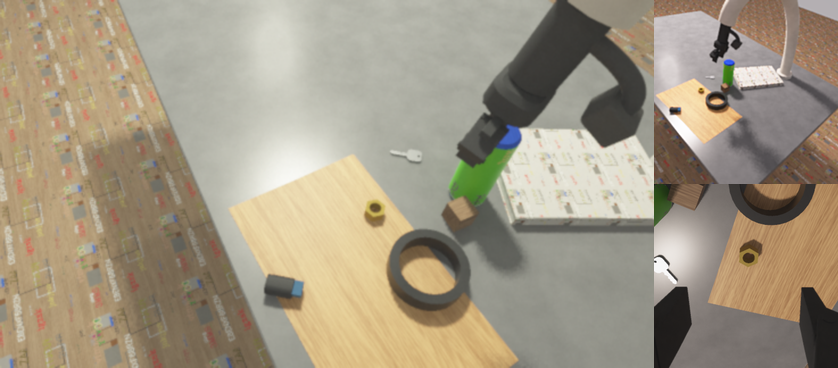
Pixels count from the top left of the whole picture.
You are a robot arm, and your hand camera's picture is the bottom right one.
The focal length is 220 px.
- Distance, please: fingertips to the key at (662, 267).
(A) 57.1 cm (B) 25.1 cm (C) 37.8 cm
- (B)
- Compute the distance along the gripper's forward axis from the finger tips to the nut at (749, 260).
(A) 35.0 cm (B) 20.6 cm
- (B)
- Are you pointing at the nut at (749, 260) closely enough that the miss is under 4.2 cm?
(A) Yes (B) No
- (B)
